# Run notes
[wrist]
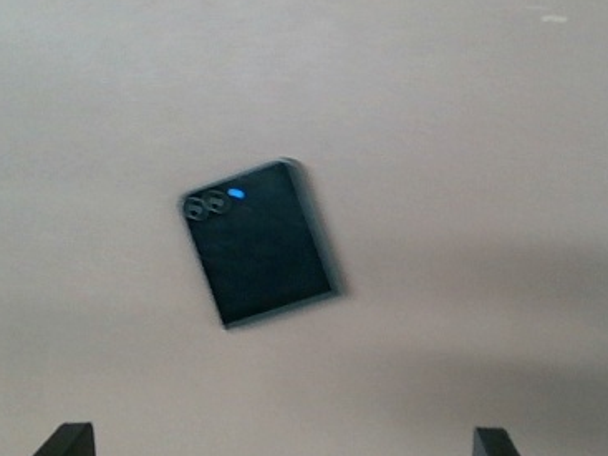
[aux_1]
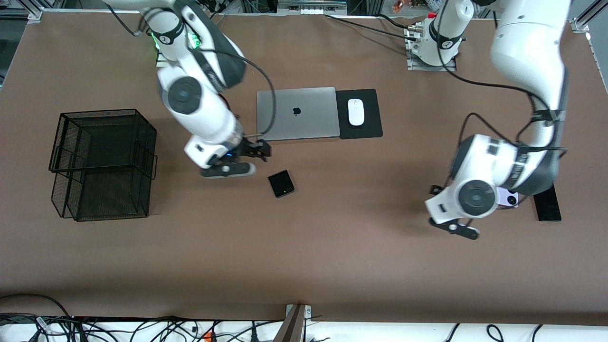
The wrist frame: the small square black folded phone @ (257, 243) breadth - 2.9 inches
